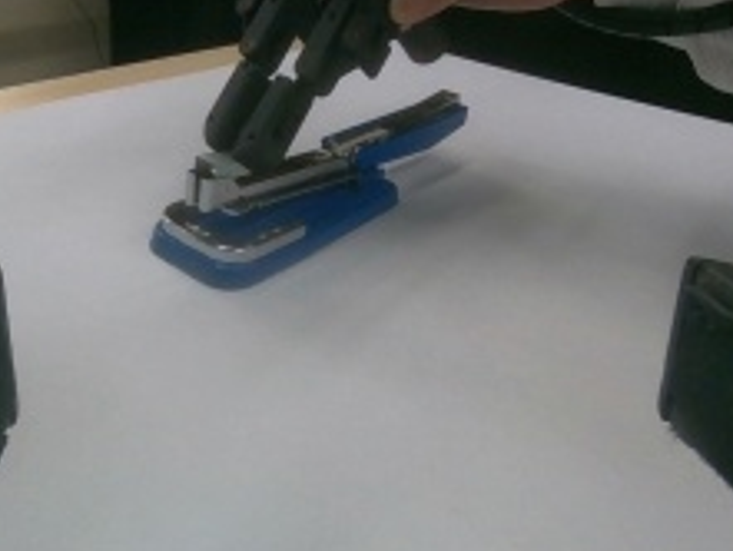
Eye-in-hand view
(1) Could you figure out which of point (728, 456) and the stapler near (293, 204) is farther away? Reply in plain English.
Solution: Ranking point (728, 456) and the stapler near (293, 204) by depth, the farther comes out as the stapler near (293, 204).
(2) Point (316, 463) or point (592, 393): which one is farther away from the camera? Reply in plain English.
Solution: Measured from the camera, the farther of point (316, 463) and point (592, 393) is point (592, 393).
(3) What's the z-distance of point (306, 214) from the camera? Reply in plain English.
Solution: Relative to the camera, point (306, 214) sits at a depth of 33.4 cm.
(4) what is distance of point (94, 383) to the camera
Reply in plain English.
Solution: By my estimate, point (94, 383) is 23.5 cm from the camera.
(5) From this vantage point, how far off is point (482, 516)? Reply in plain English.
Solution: The photo places point (482, 516) at a depth of 21.9 cm.
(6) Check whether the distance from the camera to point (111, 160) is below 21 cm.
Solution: no
